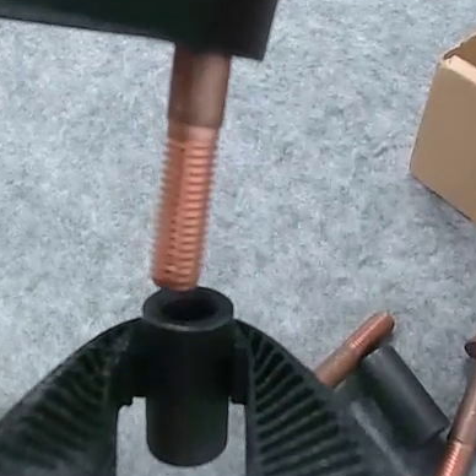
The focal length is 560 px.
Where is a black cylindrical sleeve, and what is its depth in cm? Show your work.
Position in the image: (187, 406)
Endpoints: (139, 377), (233, 377)
Span in pixels = 233 - 139 = 94 px
Actual span ≈ 2.1 cm
Distance from the camera = focal length × actual span / span in pixels = 560 × 2.1 / 94 = 12.5 cm
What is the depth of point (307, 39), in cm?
31.9
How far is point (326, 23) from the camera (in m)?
0.322
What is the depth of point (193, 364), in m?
0.117
